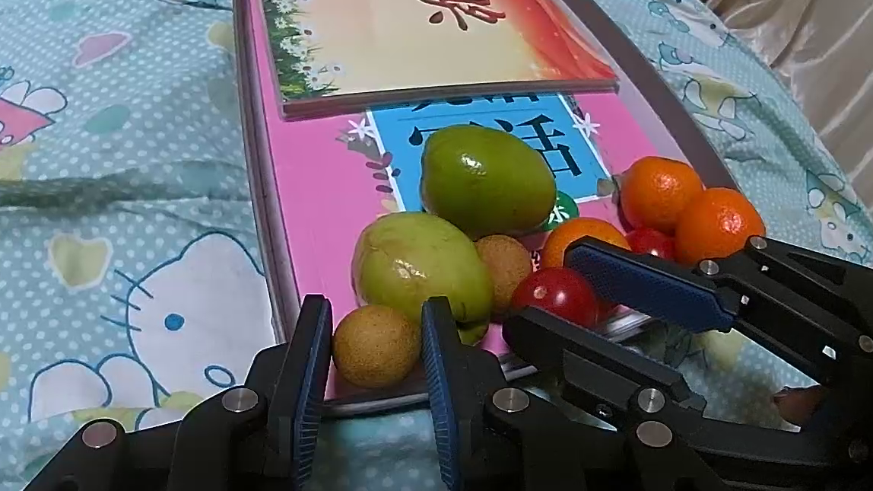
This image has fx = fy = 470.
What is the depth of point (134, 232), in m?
0.162
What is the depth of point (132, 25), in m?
0.221
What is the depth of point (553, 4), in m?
0.303
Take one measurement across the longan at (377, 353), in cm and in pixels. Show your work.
Real span ≈ 2.4 cm
Edge pixels: (377, 304), (377, 389)
Span in pixels = 389 − 304 = 85 px
